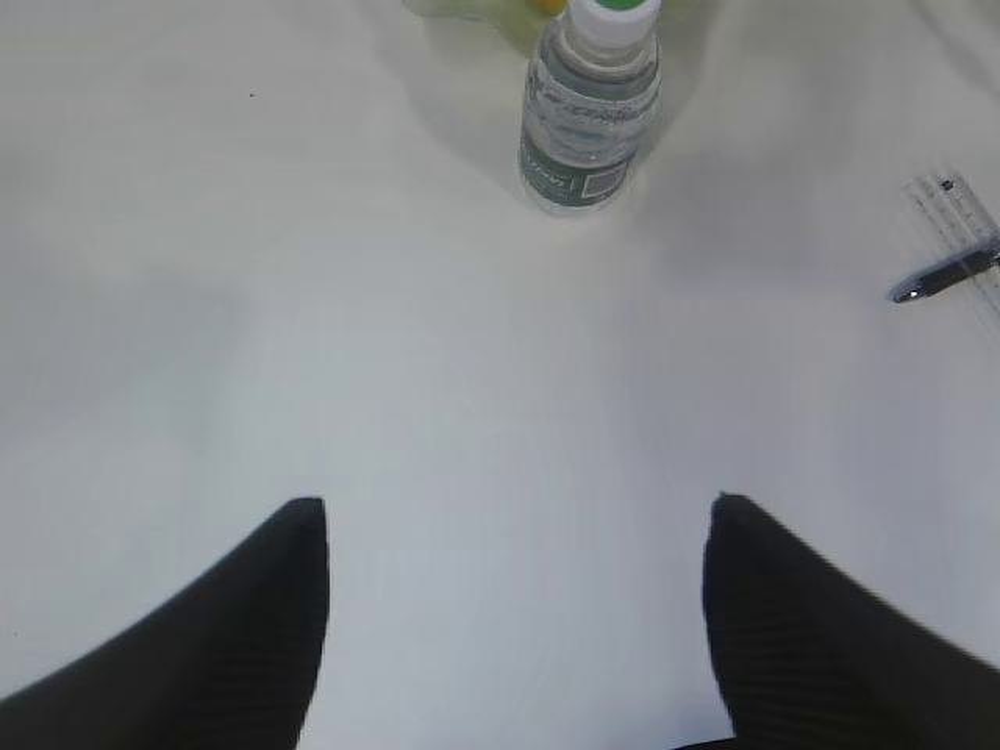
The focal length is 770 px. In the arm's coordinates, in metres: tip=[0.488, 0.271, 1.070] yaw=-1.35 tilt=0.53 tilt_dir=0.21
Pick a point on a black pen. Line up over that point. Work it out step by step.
Black pen: at (971, 264)
Where the gripper would land: (504, 500)
Offset right in the image ≈ 0.258 m
Offset up in the image ≈ 0.131 m
Image right, in the arm's axes = (cos(yaw), sin(yaw)) = (cos(-1.35), sin(-1.35)) = (0.219, -0.976)
Image up, in the arm's axes = (-sin(yaw), cos(yaw)) = (0.976, 0.219)
Move = offset right × image right + offset up × image up = 0.258 × (0.219, -0.976) + 0.131 × (0.976, 0.219) = (0.184, -0.223) m
Goal = tip + move = (0.488, 0.271) + (0.184, -0.223) = (0.672, 0.048) m
Distance to move = √(0.184² + (-0.223)²) = 0.289 m
Lined up before moving (within 0.02 m)? 0.289 ≥ 0.02, so no
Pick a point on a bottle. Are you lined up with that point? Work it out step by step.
Bottle: at (591, 89)
Where the gripper would land: (504, 500)
Offset right in the image ≈ 0.033 m
Offset up in the image ≈ 0.166 m
Image right, in the arm's axes = (cos(yaw), sin(yaw)) = (cos(-1.35), sin(-1.35)) = (0.219, -0.976)
Image up, in the arm's axes = (-sin(yaw), cos(yaw)) = (0.976, 0.219)
Move = offset right × image right + offset up × image up = 0.033 × (0.219, -0.976) + 0.166 × (0.976, 0.219) = (0.169, 0.004) m
Goal = tip + move = (0.488, 0.271) + (0.169, 0.004) = (0.657, 0.275) m
Distance to move = √(0.169² + 0.004²) = 0.169 m
Lined up (within 0.02 m)? 0.169 ≥ 0.02, so no
